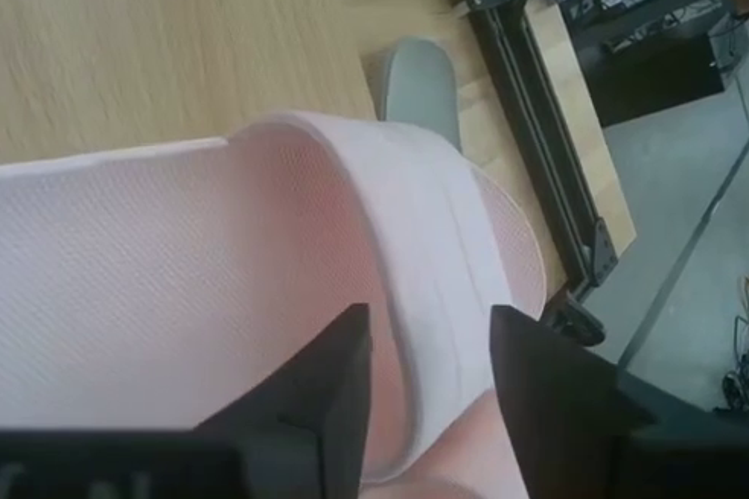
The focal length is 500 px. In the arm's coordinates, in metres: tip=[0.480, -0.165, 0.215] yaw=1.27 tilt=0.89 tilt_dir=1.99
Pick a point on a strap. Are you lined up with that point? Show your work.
Strap: pixel (390, 279)
Where the gripper would land if it went straight down: (408, 328)
Offset right in the picture ≈ -0.004 m
Offset up in the picture ≈ 0.010 m
Picture right, in the arm's axes = (cos(yaw), sin(yaw)) = (cos(1.27), sin(1.27)) = (0.296, 0.955)
Picture up, in the arm's axes = (-sin(yaw), cos(yaw)) = (-0.955, 0.296)
Move = offset right · picture right + offset up · picture up = -0.004 · (0.296, 0.955) + 0.010 · (-0.955, 0.296) = (-0.011, -0.001) m
New position = tip + move = (0.480, -0.165) + (-0.011, -0.001) = (0.469, -0.166) m
Length of the move = √((-0.011)² + (-0.001)²) = 0.011 m
Lined up (within 0.02 m)? 0.011 < 0.02, so yes
